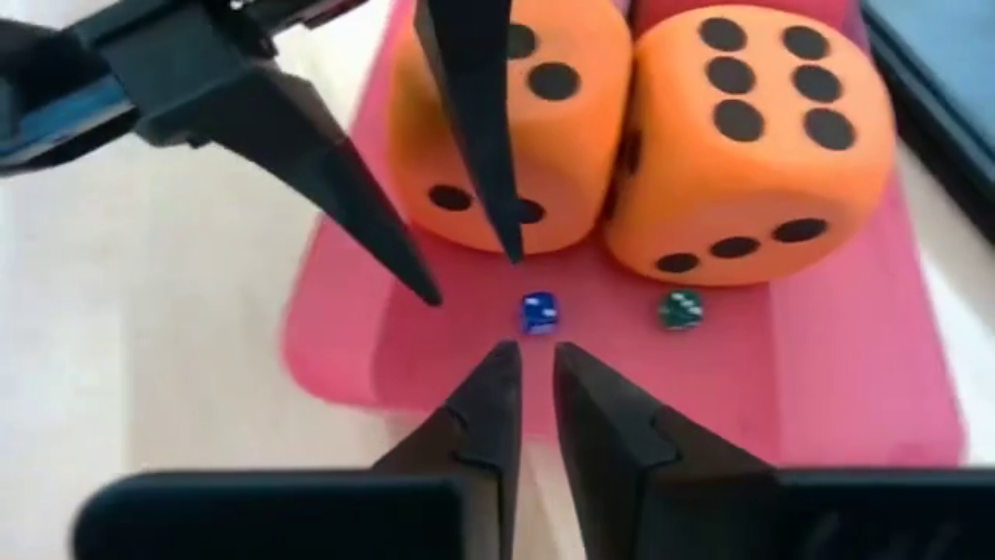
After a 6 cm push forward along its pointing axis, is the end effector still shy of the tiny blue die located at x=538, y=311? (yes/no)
yes
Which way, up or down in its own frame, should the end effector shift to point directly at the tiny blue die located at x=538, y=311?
down
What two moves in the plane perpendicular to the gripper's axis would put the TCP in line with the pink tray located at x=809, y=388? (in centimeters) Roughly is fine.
right by 12 cm / down by 6 cm
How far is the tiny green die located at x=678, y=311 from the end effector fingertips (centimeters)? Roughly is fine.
11 cm
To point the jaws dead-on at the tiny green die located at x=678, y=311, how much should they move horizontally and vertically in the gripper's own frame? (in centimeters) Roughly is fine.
right by 6 cm / down by 3 cm
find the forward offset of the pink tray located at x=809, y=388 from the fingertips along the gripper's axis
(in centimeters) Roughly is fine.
8 cm
